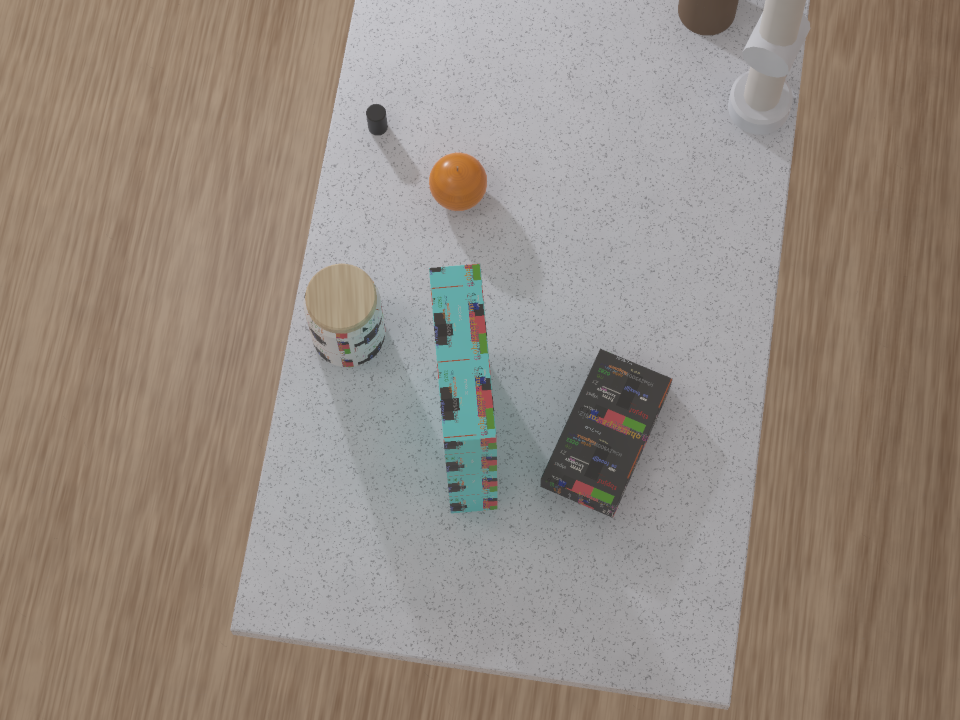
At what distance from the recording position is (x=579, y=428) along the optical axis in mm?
2249

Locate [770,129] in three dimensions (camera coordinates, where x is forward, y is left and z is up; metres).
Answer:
(2.393, -0.349, 0.277)

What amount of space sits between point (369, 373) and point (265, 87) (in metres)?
1.271

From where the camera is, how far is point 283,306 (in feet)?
10.900

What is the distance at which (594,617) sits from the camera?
2.213 meters

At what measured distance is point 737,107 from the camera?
2381 mm

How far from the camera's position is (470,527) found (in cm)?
224.9

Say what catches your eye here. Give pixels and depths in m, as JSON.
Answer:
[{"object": "jar", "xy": [344, 315], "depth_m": 2.204}]

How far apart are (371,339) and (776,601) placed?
1.142m

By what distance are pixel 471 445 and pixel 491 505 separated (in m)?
0.238

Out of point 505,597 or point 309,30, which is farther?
point 309,30

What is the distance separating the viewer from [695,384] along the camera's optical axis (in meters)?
2.302

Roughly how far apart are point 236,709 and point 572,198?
114.1 cm

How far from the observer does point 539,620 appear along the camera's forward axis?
2213mm

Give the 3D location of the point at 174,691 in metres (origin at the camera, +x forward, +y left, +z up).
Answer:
(3.111, 0.478, -0.518)

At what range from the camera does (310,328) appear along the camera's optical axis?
2.246m

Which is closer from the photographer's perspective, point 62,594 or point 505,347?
point 505,347

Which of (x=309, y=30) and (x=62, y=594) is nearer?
(x=62, y=594)
